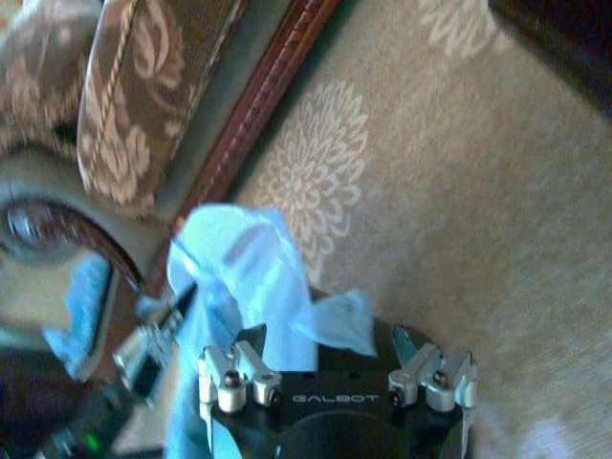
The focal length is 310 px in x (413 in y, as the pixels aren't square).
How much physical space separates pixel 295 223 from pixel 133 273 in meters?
0.632

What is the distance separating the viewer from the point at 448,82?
1.730 ft

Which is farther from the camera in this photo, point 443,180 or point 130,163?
point 130,163

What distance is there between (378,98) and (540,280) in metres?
0.407

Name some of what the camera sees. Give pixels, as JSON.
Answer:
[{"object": "bag", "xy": [258, 277]}]

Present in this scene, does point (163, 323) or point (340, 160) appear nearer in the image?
point (163, 323)

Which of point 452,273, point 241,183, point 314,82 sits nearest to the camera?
point 452,273

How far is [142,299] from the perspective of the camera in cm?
150.9

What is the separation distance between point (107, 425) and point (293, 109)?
0.741 meters

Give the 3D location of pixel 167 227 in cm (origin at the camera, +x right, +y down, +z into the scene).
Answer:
(-44.7, -2.0, 98.3)

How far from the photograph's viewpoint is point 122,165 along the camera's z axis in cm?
75.2

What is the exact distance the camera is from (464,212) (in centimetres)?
44.9

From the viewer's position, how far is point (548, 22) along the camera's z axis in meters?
0.353

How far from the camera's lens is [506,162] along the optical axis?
16.58 inches

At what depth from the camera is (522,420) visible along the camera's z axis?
0.332 m

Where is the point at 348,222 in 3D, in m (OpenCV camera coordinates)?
(0.079, -0.020, 0.626)

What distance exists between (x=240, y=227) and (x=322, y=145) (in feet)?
1.553

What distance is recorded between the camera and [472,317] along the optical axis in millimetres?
402
